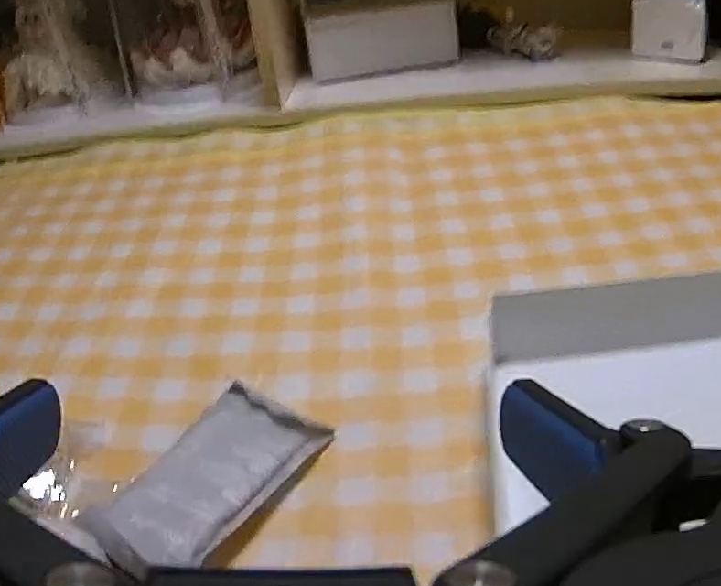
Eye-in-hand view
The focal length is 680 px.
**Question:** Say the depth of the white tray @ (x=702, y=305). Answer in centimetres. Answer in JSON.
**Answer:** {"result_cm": 38.2}

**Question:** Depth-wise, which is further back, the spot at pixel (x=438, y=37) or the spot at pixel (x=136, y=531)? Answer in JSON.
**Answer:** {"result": "spot at pixel (x=438, y=37)"}

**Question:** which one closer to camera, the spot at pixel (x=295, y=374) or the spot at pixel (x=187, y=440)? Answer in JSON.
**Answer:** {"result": "spot at pixel (x=187, y=440)"}

